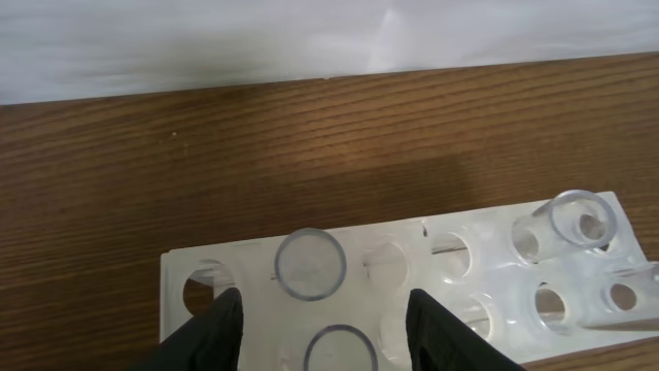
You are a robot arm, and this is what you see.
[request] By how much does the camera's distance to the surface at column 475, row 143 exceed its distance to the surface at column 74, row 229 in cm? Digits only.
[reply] 5.0
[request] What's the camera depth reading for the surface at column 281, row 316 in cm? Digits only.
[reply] 11.4
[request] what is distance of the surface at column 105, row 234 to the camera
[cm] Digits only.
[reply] 20.4
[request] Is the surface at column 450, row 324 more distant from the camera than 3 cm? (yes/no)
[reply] Yes
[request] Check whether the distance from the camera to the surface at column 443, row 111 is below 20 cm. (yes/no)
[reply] No
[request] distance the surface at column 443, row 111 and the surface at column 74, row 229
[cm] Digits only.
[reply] 26.9
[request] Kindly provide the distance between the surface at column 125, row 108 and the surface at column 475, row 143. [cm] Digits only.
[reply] 26.0
